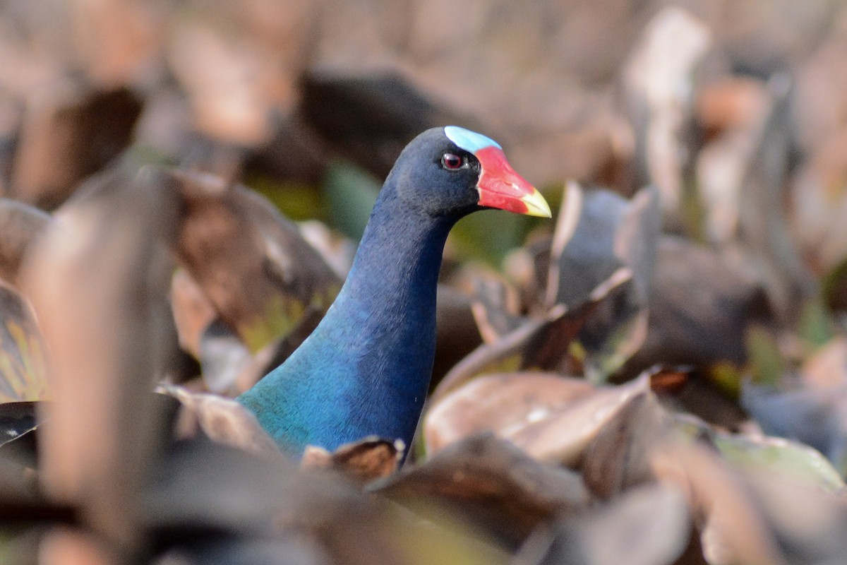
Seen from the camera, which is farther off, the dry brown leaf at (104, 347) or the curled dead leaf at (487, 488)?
the curled dead leaf

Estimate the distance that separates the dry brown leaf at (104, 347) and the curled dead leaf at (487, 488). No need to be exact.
about 15 centimeters

